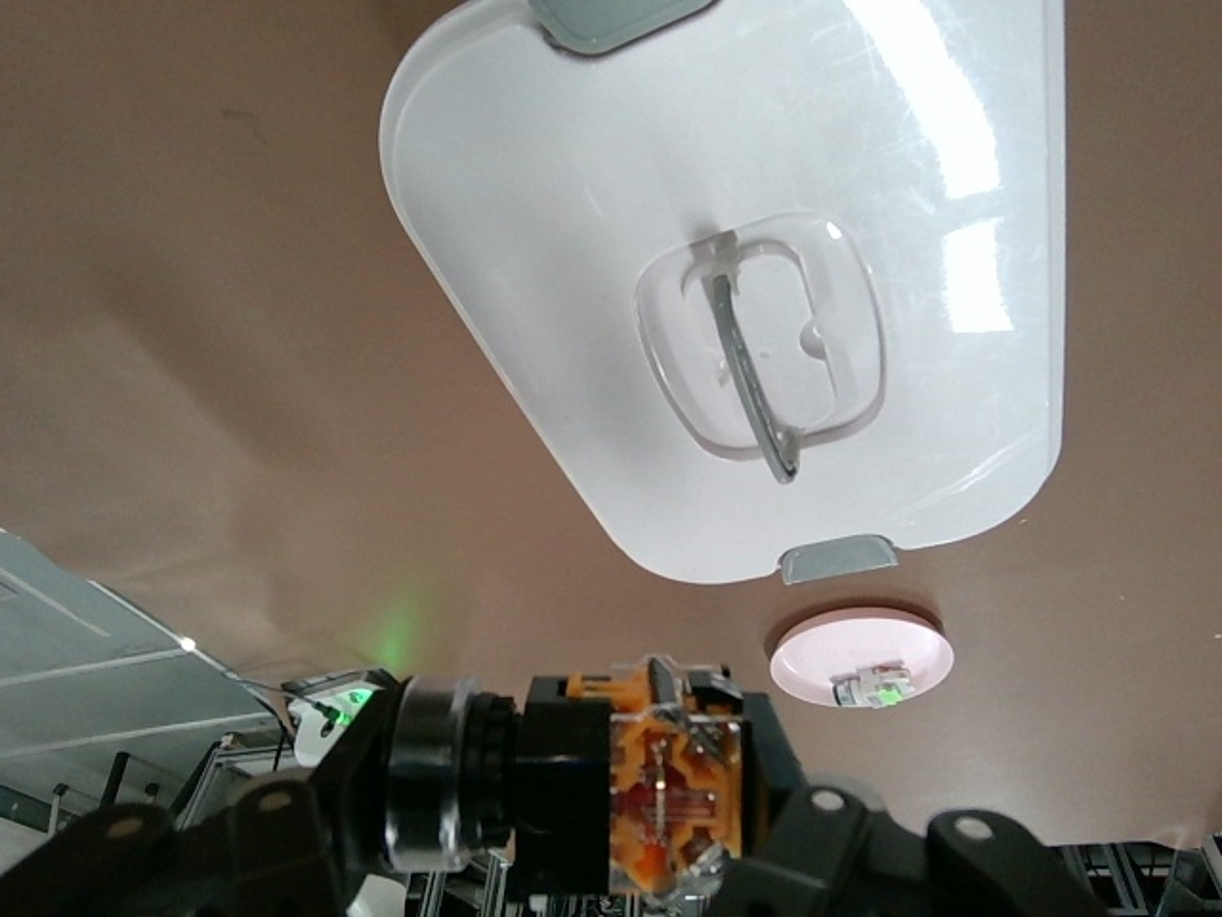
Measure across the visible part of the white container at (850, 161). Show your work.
Real span ≈ 24.7 cm
Edge pixels: (447, 291), (1062, 291)
Span in the image = 1062 − 447 = 615 px
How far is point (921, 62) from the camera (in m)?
0.233
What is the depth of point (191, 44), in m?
0.389
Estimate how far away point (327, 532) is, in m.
0.691
